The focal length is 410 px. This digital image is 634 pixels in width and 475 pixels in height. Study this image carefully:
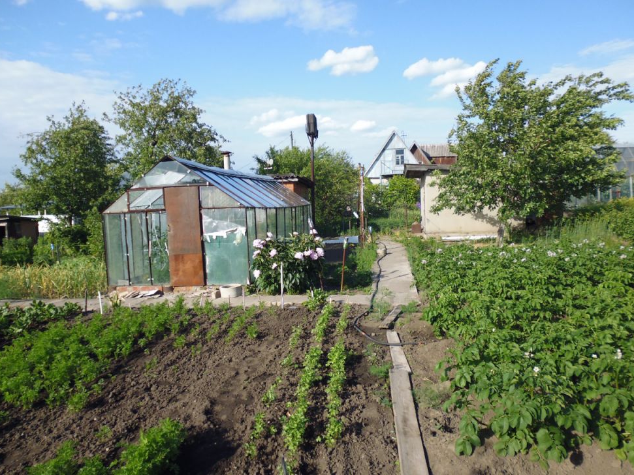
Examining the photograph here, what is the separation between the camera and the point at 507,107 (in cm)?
1339

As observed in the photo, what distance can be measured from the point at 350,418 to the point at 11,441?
10.00ft

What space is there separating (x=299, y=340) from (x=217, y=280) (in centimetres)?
492

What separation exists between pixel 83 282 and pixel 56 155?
14.2 metres

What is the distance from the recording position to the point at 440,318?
521cm

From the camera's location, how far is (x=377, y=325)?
6586mm

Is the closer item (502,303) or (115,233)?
(502,303)

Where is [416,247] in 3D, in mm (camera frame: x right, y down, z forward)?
(3019, 309, 12544)

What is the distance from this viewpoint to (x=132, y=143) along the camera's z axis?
72.0 feet

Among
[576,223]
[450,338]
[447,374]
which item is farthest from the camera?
[576,223]

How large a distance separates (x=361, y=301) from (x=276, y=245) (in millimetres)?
2265

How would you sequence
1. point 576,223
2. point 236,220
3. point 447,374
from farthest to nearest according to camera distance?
point 576,223
point 236,220
point 447,374

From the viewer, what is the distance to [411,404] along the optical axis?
13.1ft

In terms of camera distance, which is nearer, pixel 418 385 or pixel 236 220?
pixel 418 385

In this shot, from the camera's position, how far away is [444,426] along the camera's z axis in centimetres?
367

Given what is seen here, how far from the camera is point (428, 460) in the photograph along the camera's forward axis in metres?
3.23

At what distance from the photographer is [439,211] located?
17600 millimetres

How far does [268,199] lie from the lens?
1196 cm

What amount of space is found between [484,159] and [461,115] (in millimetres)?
2000

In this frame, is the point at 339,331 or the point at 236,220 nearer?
the point at 339,331

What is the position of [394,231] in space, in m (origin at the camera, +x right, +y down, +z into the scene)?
(4.11, -0.30, 22.00)

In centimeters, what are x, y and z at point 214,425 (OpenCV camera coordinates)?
(-94, 172, 376)

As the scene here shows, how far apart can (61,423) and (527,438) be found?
4.04m
